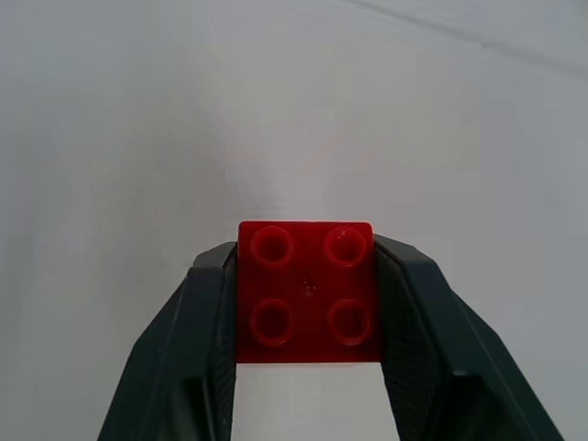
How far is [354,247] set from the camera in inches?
3.51

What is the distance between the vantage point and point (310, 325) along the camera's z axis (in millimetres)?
83

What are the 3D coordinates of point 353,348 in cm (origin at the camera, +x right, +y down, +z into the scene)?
(1.2, 2.6, 8.2)

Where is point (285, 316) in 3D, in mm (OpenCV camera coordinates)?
(-2, 20, 82)

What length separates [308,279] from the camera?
0.282ft

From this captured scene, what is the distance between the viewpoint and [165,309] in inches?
2.64

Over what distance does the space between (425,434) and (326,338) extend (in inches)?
0.99

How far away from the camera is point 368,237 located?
8.9cm

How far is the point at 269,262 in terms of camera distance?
8.6cm

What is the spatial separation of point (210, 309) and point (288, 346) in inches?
0.91

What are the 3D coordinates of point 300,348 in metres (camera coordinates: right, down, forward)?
(0.001, 0.026, 0.082)

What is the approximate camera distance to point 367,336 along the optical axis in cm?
8.1

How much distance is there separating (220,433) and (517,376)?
0.048 meters

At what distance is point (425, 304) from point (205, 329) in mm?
36

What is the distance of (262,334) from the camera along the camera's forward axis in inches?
3.23

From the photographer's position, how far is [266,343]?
80mm
